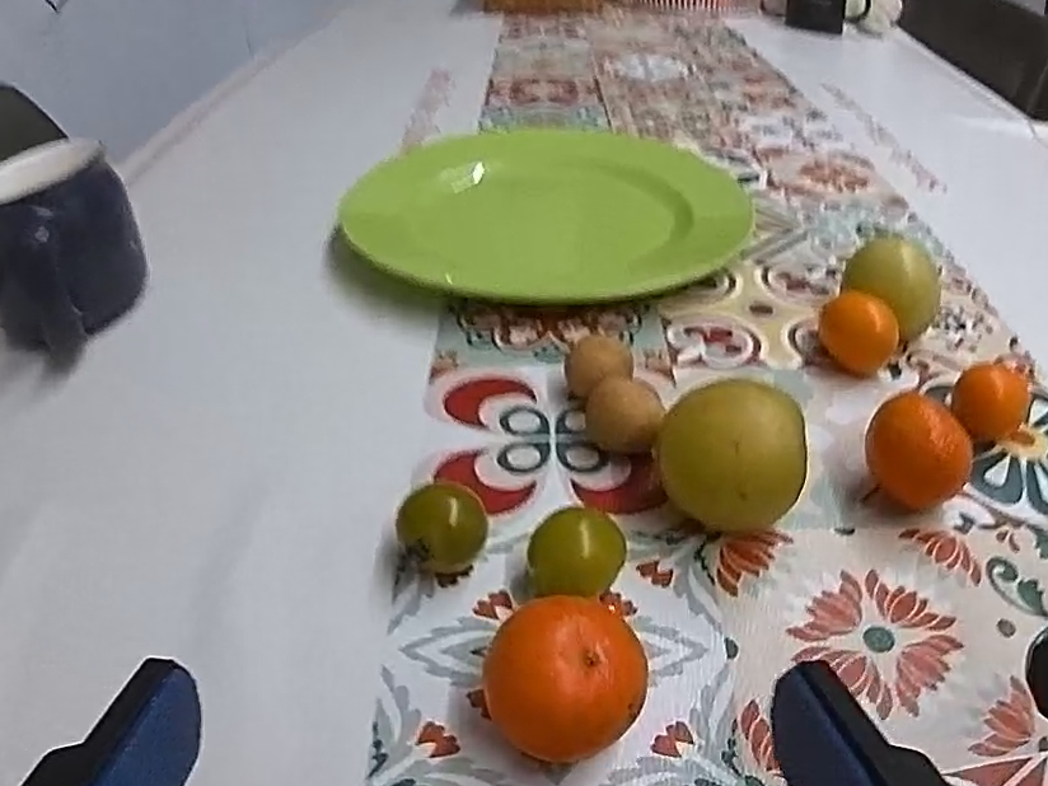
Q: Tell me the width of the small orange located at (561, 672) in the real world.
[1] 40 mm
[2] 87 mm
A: [1] 40 mm
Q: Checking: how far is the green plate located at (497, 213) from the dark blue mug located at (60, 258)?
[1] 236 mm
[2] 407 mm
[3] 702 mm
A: [1] 236 mm
